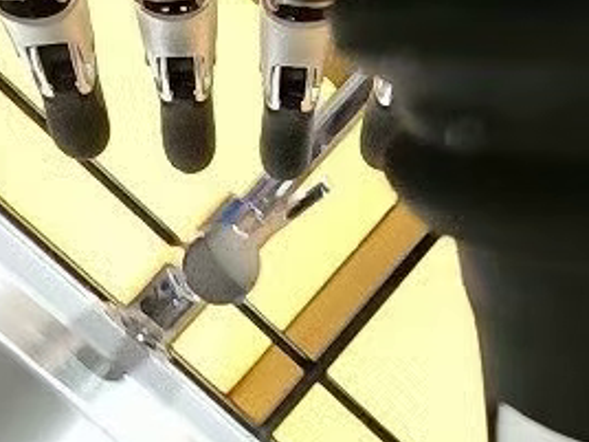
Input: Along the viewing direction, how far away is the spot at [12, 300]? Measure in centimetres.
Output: Somewhere near 41.4 cm.
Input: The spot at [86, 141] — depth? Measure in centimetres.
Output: 18.1 cm from the camera.
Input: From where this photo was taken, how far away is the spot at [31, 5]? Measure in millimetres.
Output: The camera is 123 mm from the spot at [31, 5].
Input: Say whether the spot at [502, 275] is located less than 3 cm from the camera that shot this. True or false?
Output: False
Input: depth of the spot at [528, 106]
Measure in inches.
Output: 2.2 in or so.
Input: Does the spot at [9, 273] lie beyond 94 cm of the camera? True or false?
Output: False
